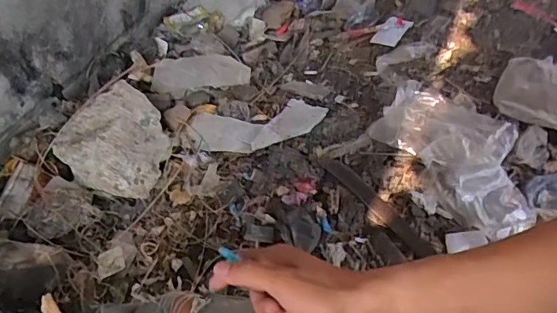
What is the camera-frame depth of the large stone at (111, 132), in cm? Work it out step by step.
Edges: (77, 114), (148, 197)
True span parallel to the image plane: about 22.3 cm
Span in pixels = sqrt((148 - 77)^2 + (197 - 114)^2) = 109 px
Focal length: about 500 px
Depth = focal length * true span / span in pixels = 500 * 22.3 / 109 = 102.3 cm
